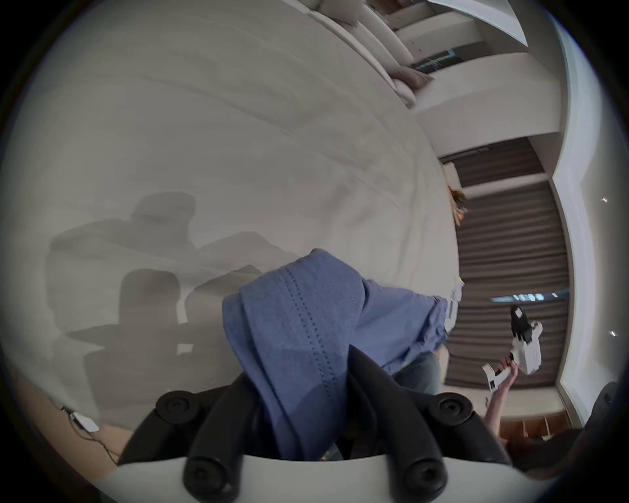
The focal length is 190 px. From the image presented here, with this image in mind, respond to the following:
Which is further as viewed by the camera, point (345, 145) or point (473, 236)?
point (473, 236)

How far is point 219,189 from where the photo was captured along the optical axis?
0.125 m

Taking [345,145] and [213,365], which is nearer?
[213,365]

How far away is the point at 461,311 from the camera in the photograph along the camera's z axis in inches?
91.79

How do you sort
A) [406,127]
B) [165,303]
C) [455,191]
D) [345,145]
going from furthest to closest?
[455,191] → [406,127] → [345,145] → [165,303]

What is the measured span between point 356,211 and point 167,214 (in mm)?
210

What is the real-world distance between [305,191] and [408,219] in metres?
0.284

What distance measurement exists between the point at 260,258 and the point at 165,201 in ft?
0.277

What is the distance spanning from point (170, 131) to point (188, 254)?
10.0 centimetres

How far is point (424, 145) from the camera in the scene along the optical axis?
72.7 centimetres

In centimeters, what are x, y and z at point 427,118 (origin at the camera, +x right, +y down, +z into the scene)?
(115.2, -137.1, 134.0)

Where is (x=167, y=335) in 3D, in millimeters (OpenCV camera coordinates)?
(-100, 57, 92)

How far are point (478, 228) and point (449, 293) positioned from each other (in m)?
2.823

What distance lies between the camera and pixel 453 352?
2.234 m

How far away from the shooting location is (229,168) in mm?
130

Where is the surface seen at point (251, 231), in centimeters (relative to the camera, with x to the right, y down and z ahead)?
(-5.0, -1.7, 14.1)

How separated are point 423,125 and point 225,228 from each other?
2243 millimetres

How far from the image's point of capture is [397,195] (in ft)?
1.133

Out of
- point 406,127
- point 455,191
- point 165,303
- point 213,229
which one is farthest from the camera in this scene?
point 455,191

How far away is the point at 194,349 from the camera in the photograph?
4.07 inches

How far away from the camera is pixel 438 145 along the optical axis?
1.660 meters

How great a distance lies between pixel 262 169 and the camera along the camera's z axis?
0.151 m

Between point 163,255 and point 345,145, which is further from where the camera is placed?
point 345,145
